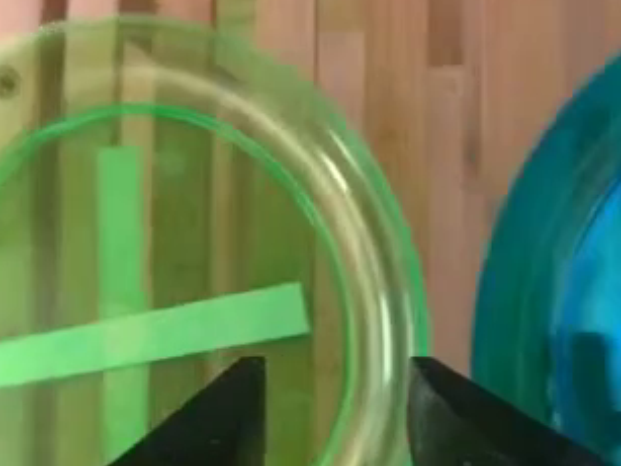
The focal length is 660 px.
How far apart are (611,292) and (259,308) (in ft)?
0.24

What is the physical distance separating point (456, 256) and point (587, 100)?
4.0 centimetres

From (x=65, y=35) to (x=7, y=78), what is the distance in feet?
0.06

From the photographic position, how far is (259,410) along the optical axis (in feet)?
0.29

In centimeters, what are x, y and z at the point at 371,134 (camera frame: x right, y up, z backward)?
(1.3, 2.1, -14.6)

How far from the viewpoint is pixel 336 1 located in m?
0.15

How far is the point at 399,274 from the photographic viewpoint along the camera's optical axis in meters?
0.14

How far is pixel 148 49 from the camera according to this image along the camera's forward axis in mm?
153

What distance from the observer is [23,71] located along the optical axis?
159mm

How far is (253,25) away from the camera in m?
0.16

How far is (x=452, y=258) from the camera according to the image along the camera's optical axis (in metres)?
0.14

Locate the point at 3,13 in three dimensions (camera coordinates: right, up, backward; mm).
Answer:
(-82, 59, -175)

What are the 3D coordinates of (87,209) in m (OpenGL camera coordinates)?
(-0.054, 0.006, -0.157)

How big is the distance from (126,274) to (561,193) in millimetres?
97

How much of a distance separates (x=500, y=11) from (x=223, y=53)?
2.37 inches

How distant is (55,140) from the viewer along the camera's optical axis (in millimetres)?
159

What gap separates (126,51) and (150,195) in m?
0.03

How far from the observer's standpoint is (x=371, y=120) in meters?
0.15
